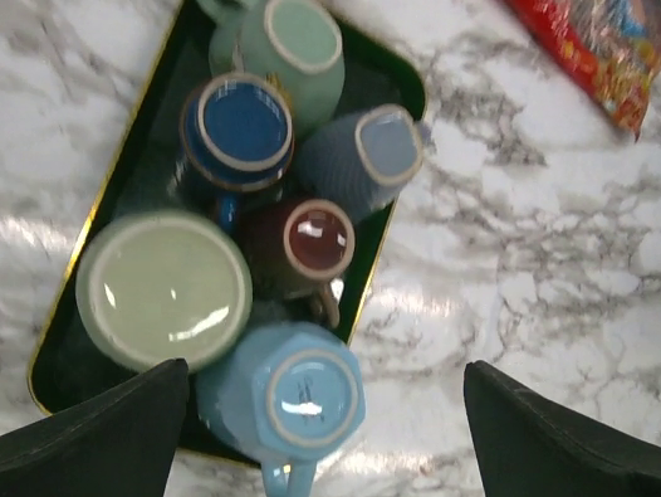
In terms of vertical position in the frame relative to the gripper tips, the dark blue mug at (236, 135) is further up.
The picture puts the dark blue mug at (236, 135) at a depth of 10.1 inches.
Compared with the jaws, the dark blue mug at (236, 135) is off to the left.
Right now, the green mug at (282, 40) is 8.8 inches from the gripper tips.
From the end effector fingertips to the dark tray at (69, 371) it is 8.7 inches.
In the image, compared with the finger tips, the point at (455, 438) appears lower.
